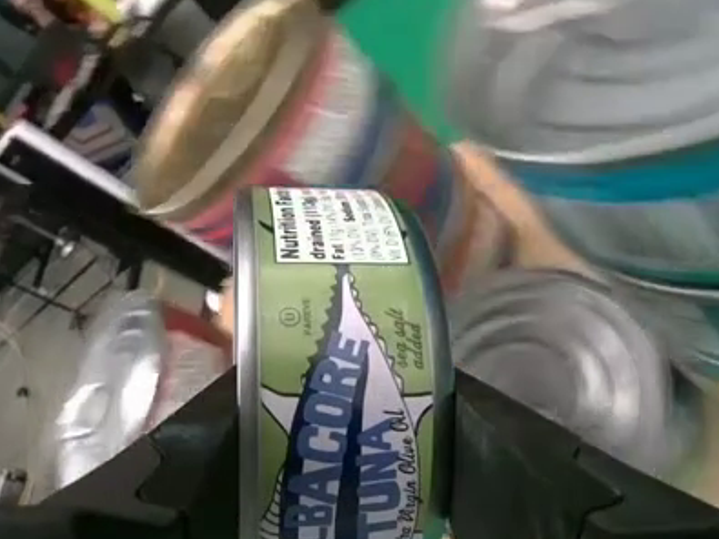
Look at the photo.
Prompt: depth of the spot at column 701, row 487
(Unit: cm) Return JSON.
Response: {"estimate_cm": 16.0}

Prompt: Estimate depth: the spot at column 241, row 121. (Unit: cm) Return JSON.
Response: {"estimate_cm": 16.3}

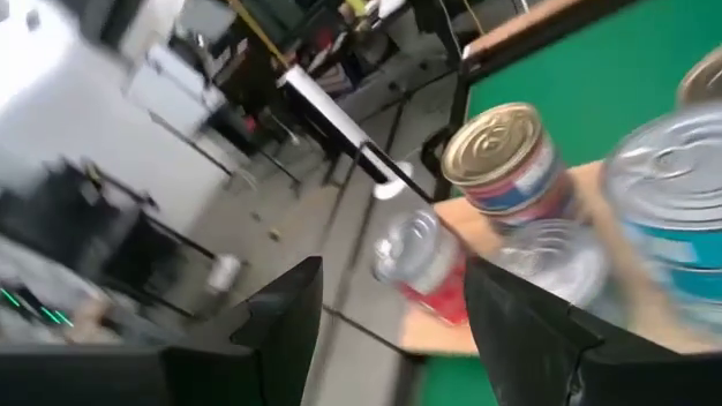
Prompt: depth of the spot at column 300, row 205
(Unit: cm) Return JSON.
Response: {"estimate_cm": 310.7}

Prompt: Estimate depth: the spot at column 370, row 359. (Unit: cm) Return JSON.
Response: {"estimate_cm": 158.6}

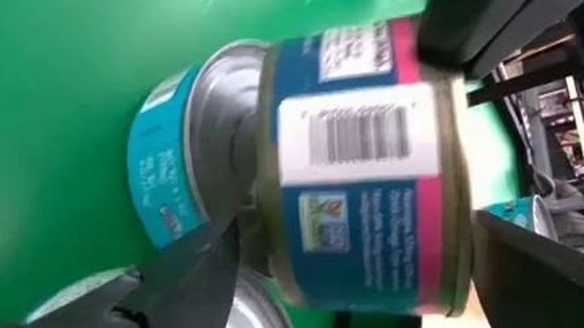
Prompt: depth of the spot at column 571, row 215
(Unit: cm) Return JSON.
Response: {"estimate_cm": 287.5}

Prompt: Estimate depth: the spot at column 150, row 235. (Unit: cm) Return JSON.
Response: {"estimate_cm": 13.5}

